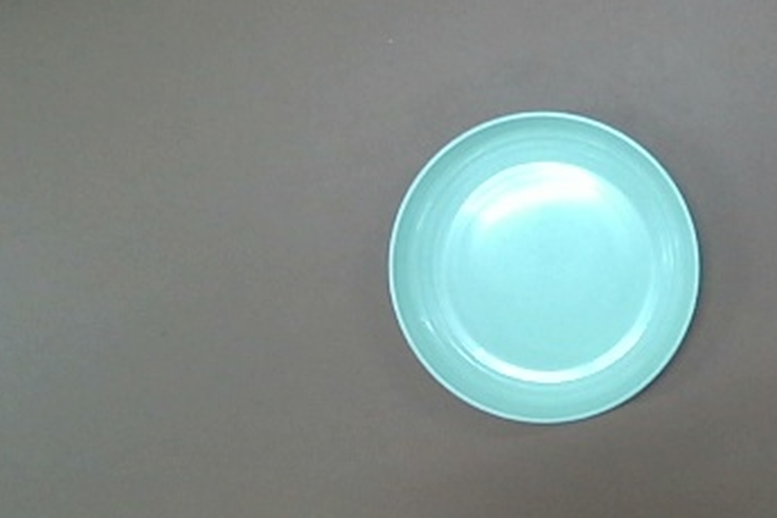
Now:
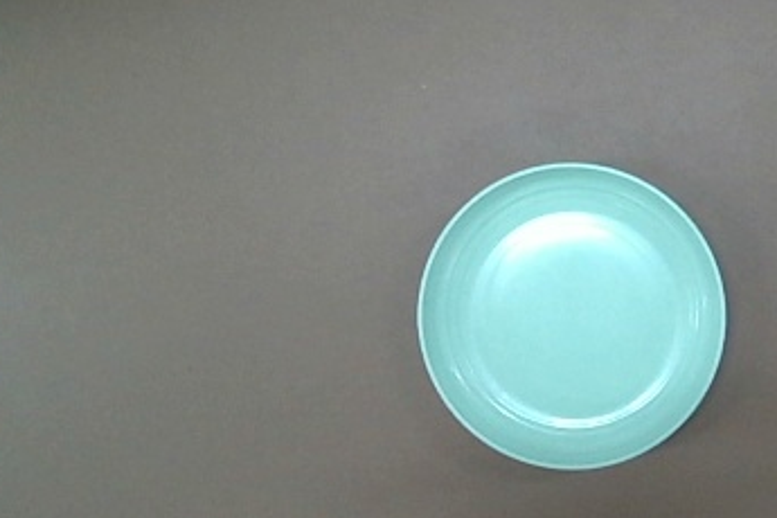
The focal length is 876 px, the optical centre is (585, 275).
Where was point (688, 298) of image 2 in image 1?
[661, 246]
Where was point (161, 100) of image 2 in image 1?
[127, 63]
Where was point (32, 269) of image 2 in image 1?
[4, 237]
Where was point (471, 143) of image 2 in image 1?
[439, 96]
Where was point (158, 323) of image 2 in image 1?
[131, 287]
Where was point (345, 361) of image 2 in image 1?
[319, 321]
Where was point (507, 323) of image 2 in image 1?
[480, 277]
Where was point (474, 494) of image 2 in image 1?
[452, 451]
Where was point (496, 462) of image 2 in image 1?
[473, 419]
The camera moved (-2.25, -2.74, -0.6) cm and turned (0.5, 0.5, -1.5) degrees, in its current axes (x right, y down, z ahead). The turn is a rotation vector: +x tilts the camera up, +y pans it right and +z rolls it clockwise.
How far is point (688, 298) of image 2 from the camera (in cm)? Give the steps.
Match in image 1: (661, 246)
Lens distortion: small
With the camera's turn undone = (661, 246) rotated by (-0.5, -0.5, 1.5) degrees = (654, 256)
Shift in y = 256 - 298 = -42 px
Pixels from centre = 256 - 275 = -19 px
Depth = (focal length * move down - pixels from centre * move ahead) / shift = (876 * (-2.74) - (-19) * (-0.6)) / (-42) = (-2400.24 - 11.4) / (-42) = -2411.64 / (-42) = 57.4 cm
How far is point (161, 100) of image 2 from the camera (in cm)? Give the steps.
Match in image 1: (127, 63)
Lens distortion: small
With the camera's turn undone = (127, 63) rotated by (-0.5, -0.5, 1.5) degrees = (124, 58)
Shift in y = 58 - 100 = -42 px
Pixels from centre = 58 - 275 = -217 px
Depth = (focal length * move down - pixels from centre * move ahead) / shift = (876 * (-2.74) - (-217) * (-0.6)) / (-42) = (-2400.24 - 130.2) / (-42) = -2530.44 / (-42) = 60.2 cm
